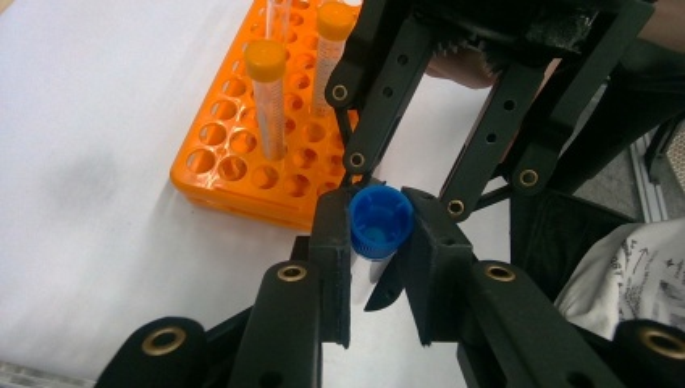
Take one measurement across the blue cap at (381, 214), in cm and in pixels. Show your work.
Physical size: about 1.7 cm
Edges: (381, 186), (381, 257)
Size in the image = 257 - 186 = 71 px
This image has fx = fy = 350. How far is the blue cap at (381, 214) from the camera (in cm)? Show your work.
Distance from the camera = focal length * physical size / size in the image = 350 * 1.7 / 71 = 8.4 cm
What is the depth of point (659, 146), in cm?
108.8
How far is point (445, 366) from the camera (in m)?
0.247
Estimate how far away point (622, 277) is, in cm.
34.3
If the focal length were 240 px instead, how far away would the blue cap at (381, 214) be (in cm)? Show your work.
Distance from the camera = focal length * physical size / size in the image = 240 * 1.7 / 71 = 5.7 cm
